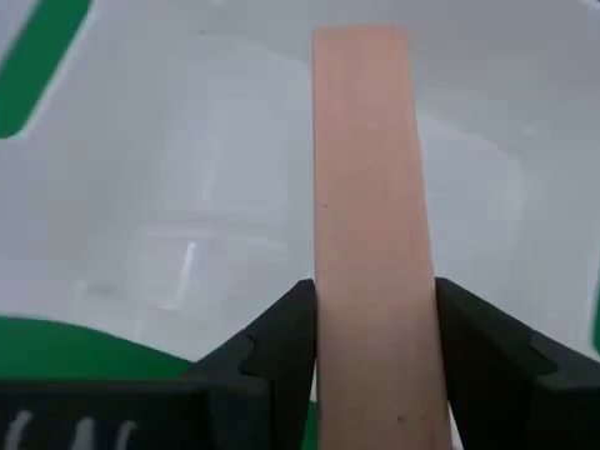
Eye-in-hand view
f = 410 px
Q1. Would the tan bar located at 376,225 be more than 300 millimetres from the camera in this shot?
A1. No.

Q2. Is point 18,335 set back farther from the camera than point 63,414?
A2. Yes.

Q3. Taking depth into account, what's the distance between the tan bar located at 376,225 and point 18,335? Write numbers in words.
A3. One hundred forty-three millimetres.

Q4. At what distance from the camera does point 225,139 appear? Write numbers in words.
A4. One hundred eighty-two millimetres.

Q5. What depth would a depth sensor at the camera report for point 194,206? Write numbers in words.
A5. One hundred seventy-five millimetres.

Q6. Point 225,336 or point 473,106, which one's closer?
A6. Point 225,336.

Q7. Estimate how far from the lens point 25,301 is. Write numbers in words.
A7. One hundred sixty-one millimetres.

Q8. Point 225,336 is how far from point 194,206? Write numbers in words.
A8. Fifty-six millimetres.

